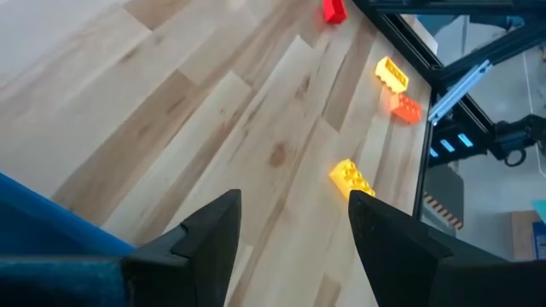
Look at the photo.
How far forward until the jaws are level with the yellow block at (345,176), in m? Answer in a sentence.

Along the tool axis, the yellow block at (345,176) sits beyond the tool tip by 0.231 m.

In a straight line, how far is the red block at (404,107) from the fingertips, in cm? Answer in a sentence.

The gap between the jaw tips and the red block at (404,107) is about 44.7 cm.

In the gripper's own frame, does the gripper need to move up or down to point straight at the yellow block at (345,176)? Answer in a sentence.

In the gripper's frame, pointing straight at the yellow block at (345,176) requires the gripper to move down.

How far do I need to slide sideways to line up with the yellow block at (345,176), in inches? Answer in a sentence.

The side offset from the fingertips to the yellow block at (345,176) works out to 3.2 in to the right.

